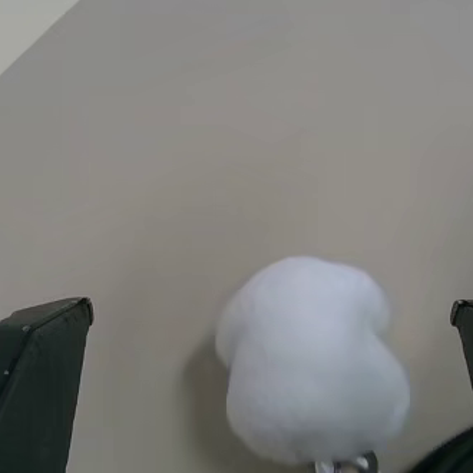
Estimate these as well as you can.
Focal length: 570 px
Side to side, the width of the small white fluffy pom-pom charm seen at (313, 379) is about five centimetres.
